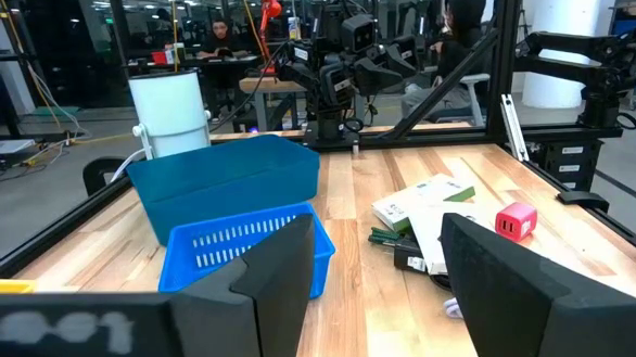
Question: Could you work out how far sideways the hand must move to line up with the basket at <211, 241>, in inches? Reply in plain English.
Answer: Measured sideways from the fingers, the position of the basket at <211, 241> is 6.5 inches left.

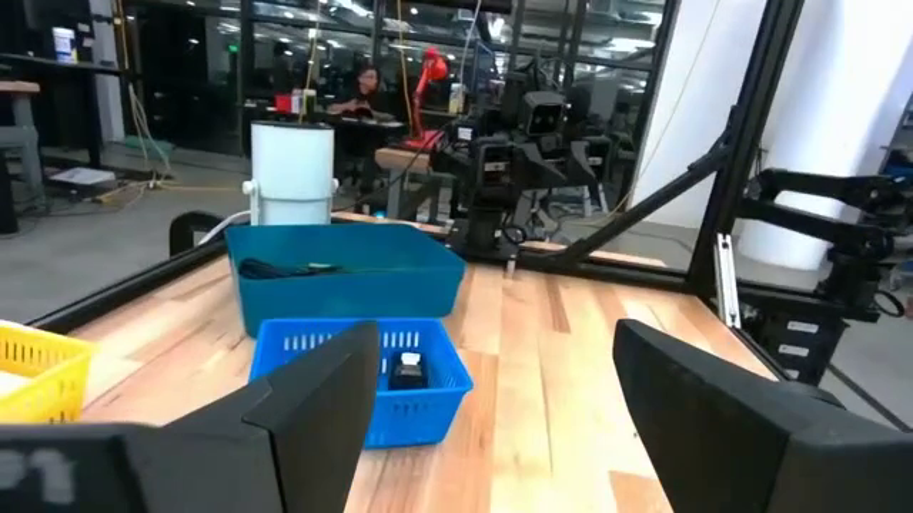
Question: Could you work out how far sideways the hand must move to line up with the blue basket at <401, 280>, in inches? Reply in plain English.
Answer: Measured sideways from the fingers, the position of the blue basket at <401, 280> is 3.0 inches left.

